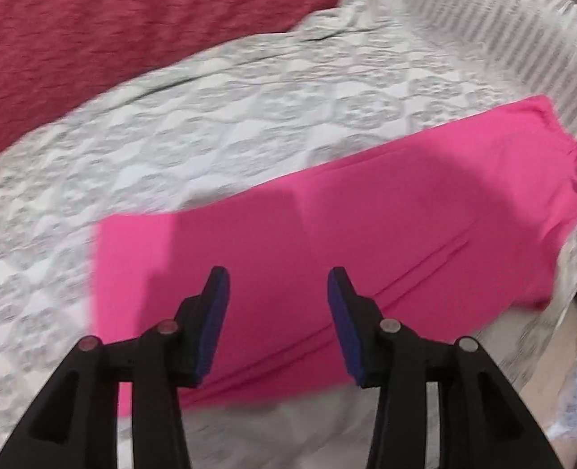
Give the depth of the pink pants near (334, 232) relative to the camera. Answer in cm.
About 19.0 cm from the camera.
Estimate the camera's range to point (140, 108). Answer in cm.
Point (140, 108) sits about 31.7 cm away.
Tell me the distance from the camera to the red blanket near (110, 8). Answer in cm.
23.1 cm from the camera.
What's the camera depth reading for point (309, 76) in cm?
35.0 cm from the camera.
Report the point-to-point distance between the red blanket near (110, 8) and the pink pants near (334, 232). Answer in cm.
That's roughly 43.4 cm.
